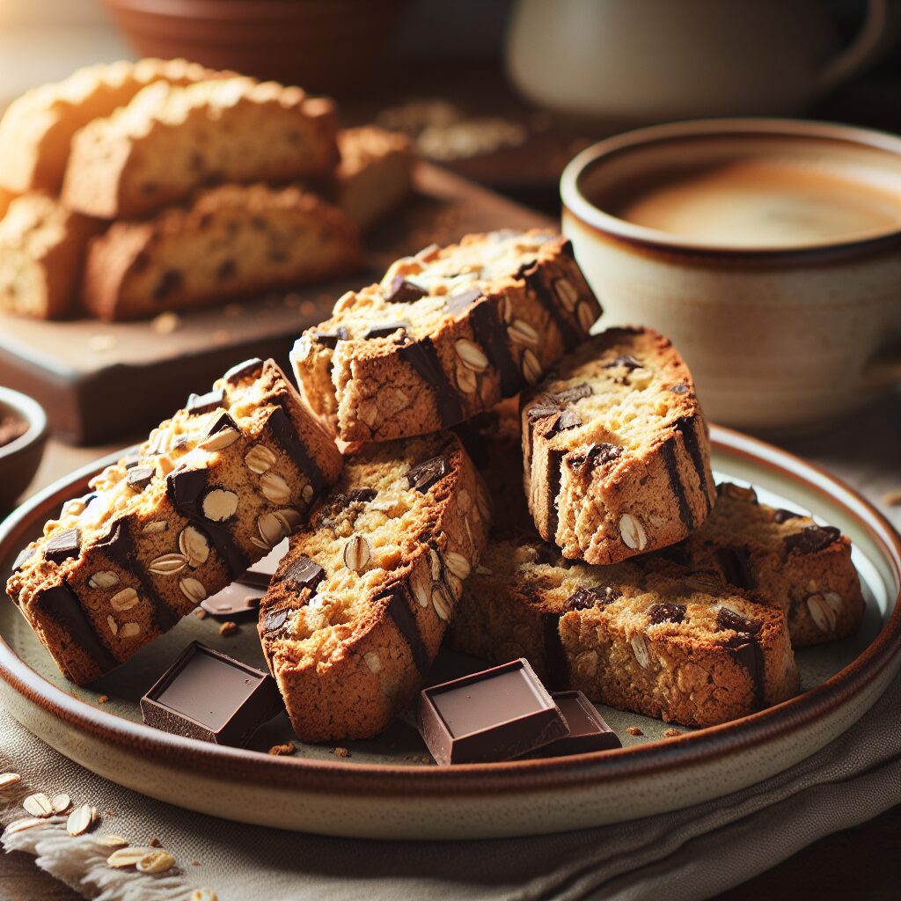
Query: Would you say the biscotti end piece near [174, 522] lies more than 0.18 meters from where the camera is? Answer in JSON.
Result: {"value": true}
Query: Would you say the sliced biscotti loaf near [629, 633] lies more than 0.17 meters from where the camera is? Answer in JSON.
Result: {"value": true}
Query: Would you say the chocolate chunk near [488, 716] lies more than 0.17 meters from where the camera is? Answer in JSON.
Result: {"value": true}
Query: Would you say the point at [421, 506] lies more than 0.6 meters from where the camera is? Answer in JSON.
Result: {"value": false}
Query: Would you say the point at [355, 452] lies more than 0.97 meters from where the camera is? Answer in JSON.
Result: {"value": false}
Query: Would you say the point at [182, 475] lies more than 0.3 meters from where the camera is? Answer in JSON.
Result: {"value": true}
